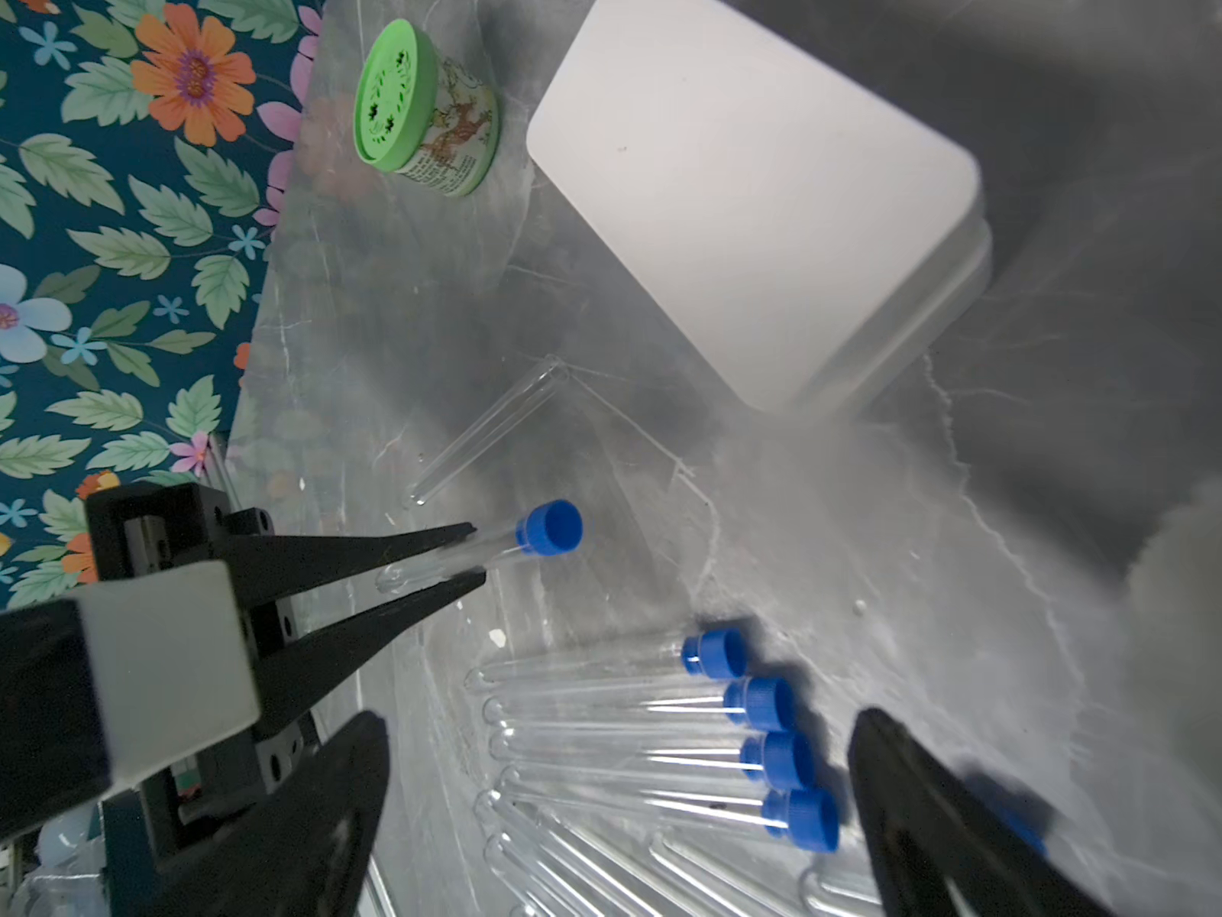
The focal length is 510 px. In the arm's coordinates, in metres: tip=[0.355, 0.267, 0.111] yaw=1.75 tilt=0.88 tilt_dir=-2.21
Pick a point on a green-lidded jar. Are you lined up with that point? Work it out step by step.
Green-lidded jar: pixel (425, 109)
Going straight down, the gripper lands at: (795, 646)
Error right in the image ≈ -0.154 m
Error up in the image ≈ 0.226 m
Image right, in the arm's axes = (cos(yaw), sin(yaw)) = (cos(1.75), sin(1.75)) = (-0.178, 0.984)
Image up, in the arm's axes = (-sin(yaw), cos(yaw)) = (-0.984, -0.178)
Move = error right × image right + error up × image up = -0.154 × (-0.178, 0.984) + 0.226 × (-0.984, -0.178) = (-0.195, -0.192) m
Goal = tip + move = (0.355, 0.267) + (-0.195, -0.192) = (0.160, 0.075) m
Length of the move = √((-0.195)² + (-0.192)²) = 0.274 m
Lined up (within 0.02 m)? 0.274 ≥ 0.02, so no
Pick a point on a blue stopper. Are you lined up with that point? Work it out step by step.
Blue stopper: pixel (547, 533)
Going straight down, the gripper lands at: (795, 646)
Error right in the image ≈ -0.053 m
Error up in the image ≈ 0.034 m
Image right, in the arm's axes = (cos(yaw), sin(yaw)) = (cos(1.75), sin(1.75)) = (-0.178, 0.984)
Image up, in the arm's axes = (-sin(yaw), cos(yaw)) = (-0.984, -0.178)
Move = error right × image right + error up × image up = -0.053 × (-0.178, 0.984) + 0.034 × (-0.984, -0.178) = (-0.024, -0.058) m
Goal = tip + move = (0.355, 0.267) + (-0.024, -0.058) = (0.331, 0.209) m
Length of the move = √((-0.024)² + (-0.058)²) = 0.063 m
Lined up (within 0.02 m)? 0.063 ≥ 0.02, so no
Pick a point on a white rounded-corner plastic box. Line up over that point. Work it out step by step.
White rounded-corner plastic box: pixel (787, 208)
Going straight down, the gripper lands at: (795, 646)
Error right in the image ≈ 0.023 m
Error up in the image ≈ 0.109 m
Image right, in the arm's axes = (cos(yaw), sin(yaw)) = (cos(1.75), sin(1.75)) = (-0.178, 0.984)
Image up, in the arm's axes = (-sin(yaw), cos(yaw)) = (-0.984, -0.178)
Move = error right × image right + error up × image up = 0.023 × (-0.178, 0.984) + 0.109 × (-0.984, -0.178) = (-0.111, 0.003) m
Goal = tip + move = (0.355, 0.267) + (-0.111, 0.003) = (0.244, 0.270) m
Length of the move = √((-0.111)² + 0.003²) = 0.111 m
Lined up before the move (within 0.02 m)? 0.111 ≥ 0.02, so no
